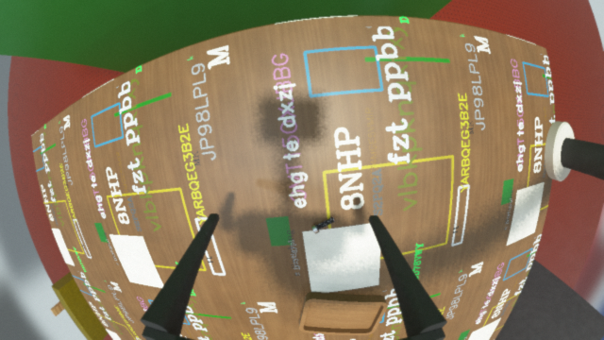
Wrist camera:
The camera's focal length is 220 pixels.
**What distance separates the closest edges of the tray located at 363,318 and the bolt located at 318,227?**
81mm.

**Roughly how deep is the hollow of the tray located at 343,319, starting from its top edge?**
8mm.

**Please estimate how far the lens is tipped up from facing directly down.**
12°.

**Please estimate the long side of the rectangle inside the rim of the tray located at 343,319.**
90mm.

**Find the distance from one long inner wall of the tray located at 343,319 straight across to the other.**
56mm.

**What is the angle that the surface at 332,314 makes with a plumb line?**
90°.

